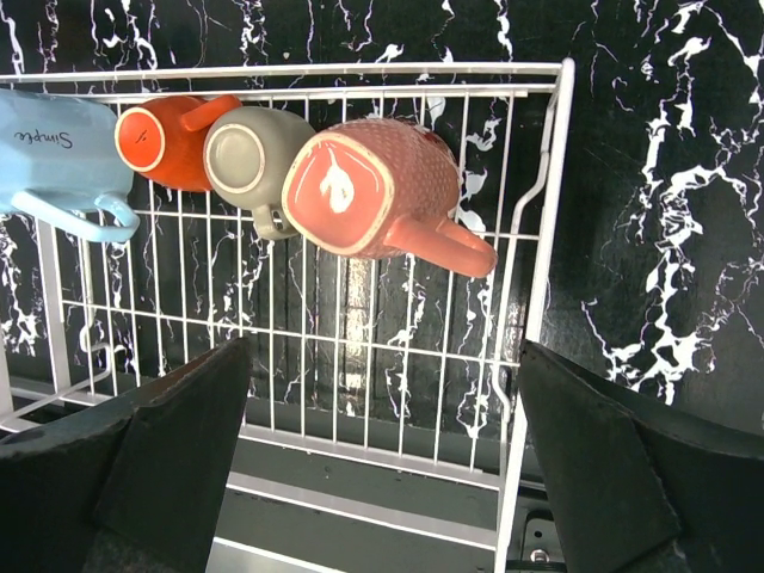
Does the dish rack at (128, 279) appear somewhere other than left of the photo's centre?
no
Suppose the salmon-pink mug at (370, 191) leans over sideways onto the orange-red mug at (160, 134). Which side of the salmon-pink mug at (370, 191) should be propped, right or left, camera's view?
left
An arrow in the image starts at the grey-olive cup and ends at the salmon-pink mug at (370, 191). Ignoring vertical movement, which way does it point, right or left?
right
If the grey-olive cup were dragged vertically to the bottom of the photo, would the bottom-right quarter contain it?
no
